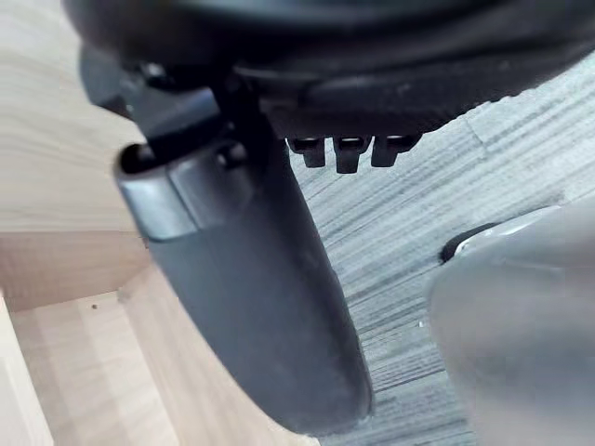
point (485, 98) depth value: 5.9 cm.
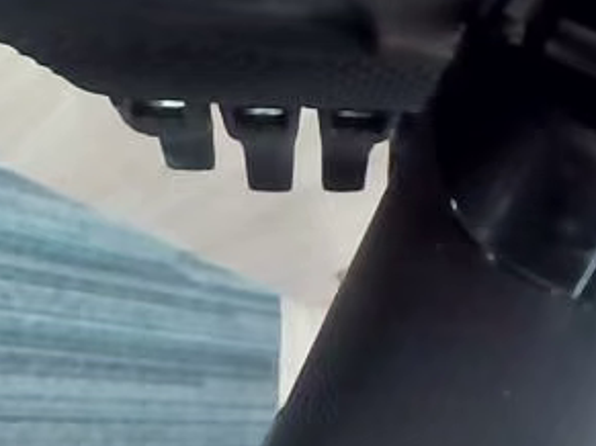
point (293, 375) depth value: 63.9 cm.
